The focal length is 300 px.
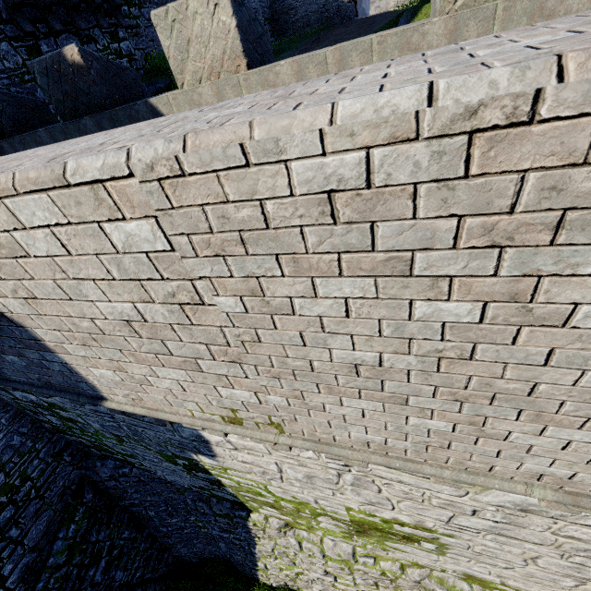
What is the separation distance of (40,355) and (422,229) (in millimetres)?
3863

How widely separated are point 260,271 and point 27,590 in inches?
542

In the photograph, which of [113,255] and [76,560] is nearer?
[113,255]

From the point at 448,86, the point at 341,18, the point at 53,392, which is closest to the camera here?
the point at 448,86

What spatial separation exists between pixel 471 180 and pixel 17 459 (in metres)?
12.4

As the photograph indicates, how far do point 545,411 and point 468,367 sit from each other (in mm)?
496

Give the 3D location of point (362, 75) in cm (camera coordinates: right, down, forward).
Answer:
(29, -95, 127)

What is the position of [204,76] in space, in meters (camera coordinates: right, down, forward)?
(-1.47, -3.55, 4.78)

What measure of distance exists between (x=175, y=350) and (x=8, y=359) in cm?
292

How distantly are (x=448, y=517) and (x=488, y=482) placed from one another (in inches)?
129

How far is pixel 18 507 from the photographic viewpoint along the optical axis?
27.8 feet

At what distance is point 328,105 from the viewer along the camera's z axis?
92 centimetres

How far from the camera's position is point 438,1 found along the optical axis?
3.56 m

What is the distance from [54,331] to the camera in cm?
259

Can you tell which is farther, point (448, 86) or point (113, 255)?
point (113, 255)

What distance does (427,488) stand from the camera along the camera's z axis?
397 cm

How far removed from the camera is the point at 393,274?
3.99ft

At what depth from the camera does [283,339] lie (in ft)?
5.68

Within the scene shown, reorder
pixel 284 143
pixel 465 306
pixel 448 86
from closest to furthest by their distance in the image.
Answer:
1. pixel 448 86
2. pixel 284 143
3. pixel 465 306

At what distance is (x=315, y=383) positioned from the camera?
1970 mm

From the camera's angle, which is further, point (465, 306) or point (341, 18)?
point (341, 18)

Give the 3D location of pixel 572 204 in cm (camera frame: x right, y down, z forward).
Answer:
(82, -27, 88)

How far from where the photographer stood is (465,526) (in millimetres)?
4586
